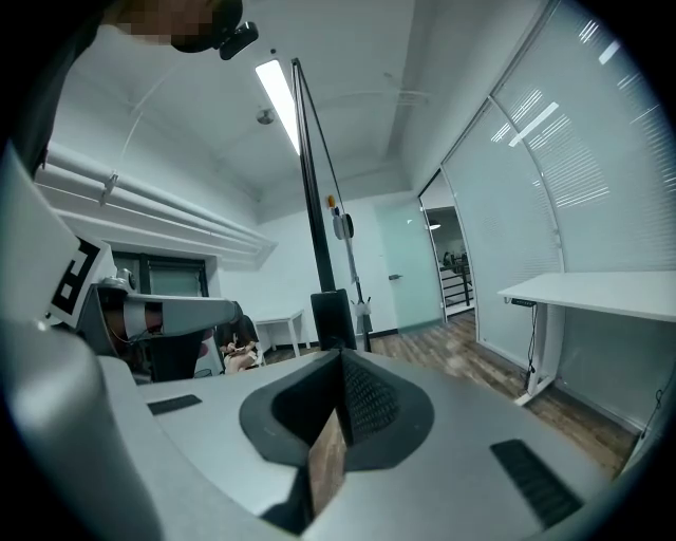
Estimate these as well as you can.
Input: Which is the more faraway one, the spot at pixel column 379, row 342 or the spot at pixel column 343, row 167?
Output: the spot at pixel column 343, row 167
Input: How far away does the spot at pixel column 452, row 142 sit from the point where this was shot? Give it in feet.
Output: 4.2 feet
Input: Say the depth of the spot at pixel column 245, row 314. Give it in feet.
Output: 7.8 feet
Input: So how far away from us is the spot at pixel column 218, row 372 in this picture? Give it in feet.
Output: 5.8 feet
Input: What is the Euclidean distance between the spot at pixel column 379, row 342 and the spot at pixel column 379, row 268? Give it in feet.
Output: 4.0 feet
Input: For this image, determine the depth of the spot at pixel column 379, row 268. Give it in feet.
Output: 8.7 feet
